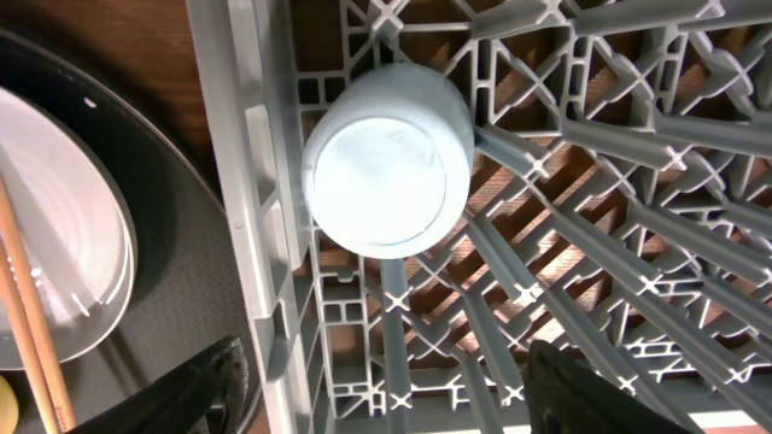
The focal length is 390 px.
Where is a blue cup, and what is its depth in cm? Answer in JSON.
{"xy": [386, 169], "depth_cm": 12.8}
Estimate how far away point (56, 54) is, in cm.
19.1
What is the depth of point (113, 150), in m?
0.220
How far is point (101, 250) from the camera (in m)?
0.243
